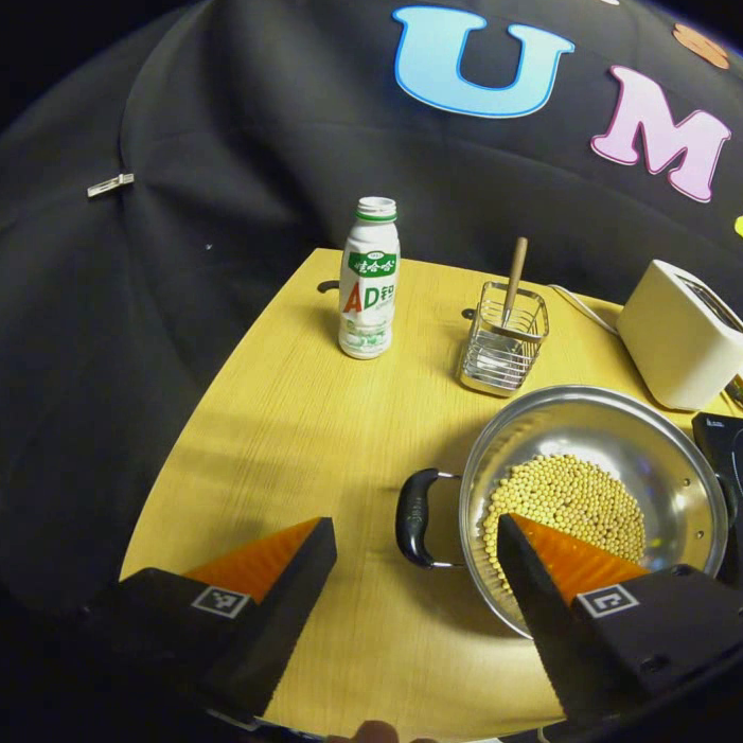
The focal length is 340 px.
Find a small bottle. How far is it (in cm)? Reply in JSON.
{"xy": [371, 243], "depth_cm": 29.7}
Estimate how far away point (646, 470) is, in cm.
28.7
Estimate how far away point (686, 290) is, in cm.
35.6
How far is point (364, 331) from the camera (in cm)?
35.7
